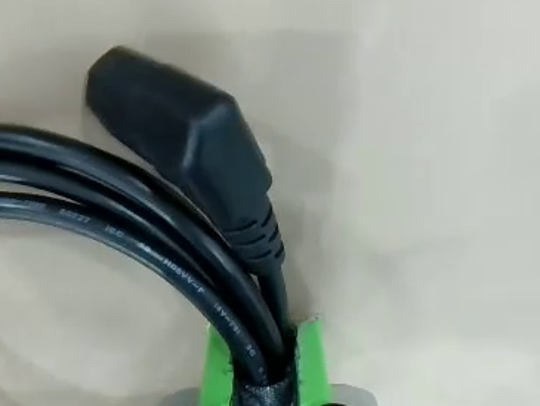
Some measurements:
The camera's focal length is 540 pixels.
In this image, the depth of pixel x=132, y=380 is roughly 16.5 cm.
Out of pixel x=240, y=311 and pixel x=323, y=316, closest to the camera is pixel x=240, y=311.
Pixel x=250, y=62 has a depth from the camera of 12.5 cm.
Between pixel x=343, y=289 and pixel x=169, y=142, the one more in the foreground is pixel x=169, y=142.
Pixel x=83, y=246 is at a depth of 14.4 cm.
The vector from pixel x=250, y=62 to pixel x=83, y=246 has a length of 6.8 cm.
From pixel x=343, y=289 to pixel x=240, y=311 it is 4.1 cm.
